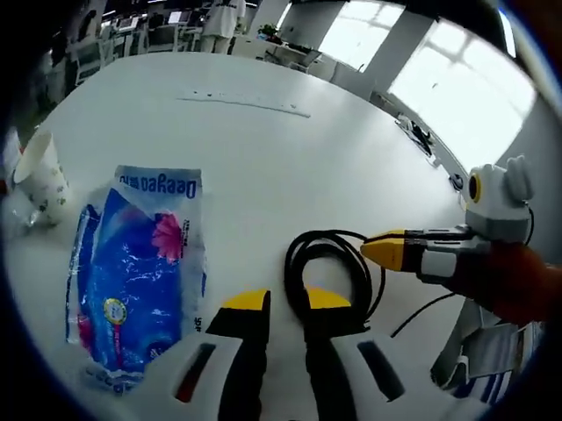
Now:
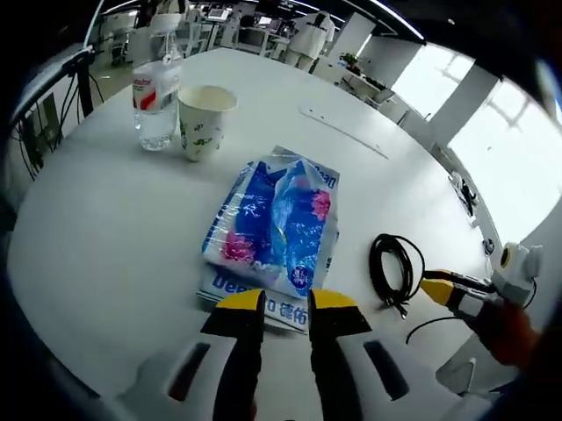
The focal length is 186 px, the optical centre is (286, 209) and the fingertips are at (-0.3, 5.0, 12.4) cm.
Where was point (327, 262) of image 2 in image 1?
[196, 323]
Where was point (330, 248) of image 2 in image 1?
[196, 302]
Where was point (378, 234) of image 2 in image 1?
[298, 235]
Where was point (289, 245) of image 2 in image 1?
[129, 321]
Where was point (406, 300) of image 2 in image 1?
[368, 318]
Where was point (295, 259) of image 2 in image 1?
[147, 335]
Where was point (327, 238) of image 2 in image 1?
[190, 284]
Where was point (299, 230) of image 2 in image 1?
[143, 289]
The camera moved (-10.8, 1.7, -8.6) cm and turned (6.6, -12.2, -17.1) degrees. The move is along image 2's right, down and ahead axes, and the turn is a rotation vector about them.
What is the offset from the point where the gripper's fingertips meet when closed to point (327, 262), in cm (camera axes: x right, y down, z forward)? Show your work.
Match in image 1: (196, 323)
Lens distortion: too large to triangulate
Estimated depth: about 19.3 cm
Right of the camera: about 4.5 cm
Down from the camera: about 5.8 cm
From the fingertips = (right, down, depth) - fingertips = (4.5, 5.8, 19.3) - (-0.3, 5.0, 12.4) = (4.8, 0.8, 6.9) cm
Is that point where the fingertips would close? no
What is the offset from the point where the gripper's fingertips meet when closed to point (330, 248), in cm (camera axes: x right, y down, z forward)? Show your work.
Match in image 1: (196, 302)
Lens distortion: too large to triangulate
Estimated depth: about 20.2 cm
Right of the camera: about 5.0 cm
Down from the camera: about 4.4 cm
From the fingertips = (right, down, depth) - fingertips = (5.0, 4.4, 20.2) - (-0.3, 5.0, 12.4) = (5.3, -0.6, 7.8) cm
Is that point where the fingertips would close? no
